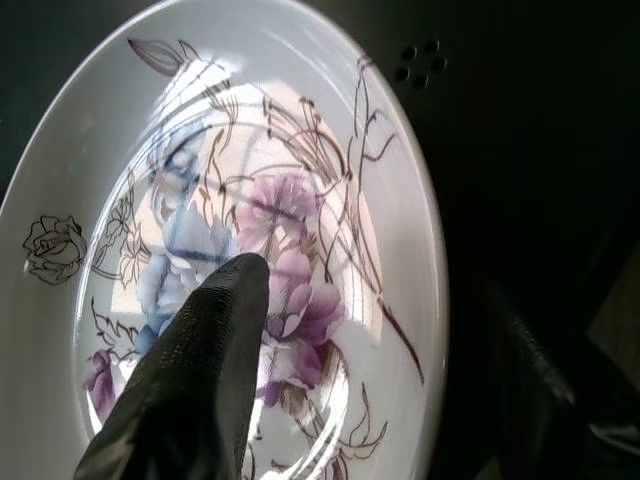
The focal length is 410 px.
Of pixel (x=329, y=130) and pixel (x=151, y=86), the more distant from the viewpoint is pixel (x=151, y=86).
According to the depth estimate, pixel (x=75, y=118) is 6.9 inches from the camera.
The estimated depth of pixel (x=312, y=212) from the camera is 5.3 inches.
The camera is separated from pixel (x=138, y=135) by 7.2 inches.
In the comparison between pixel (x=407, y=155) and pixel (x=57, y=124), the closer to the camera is pixel (x=407, y=155).
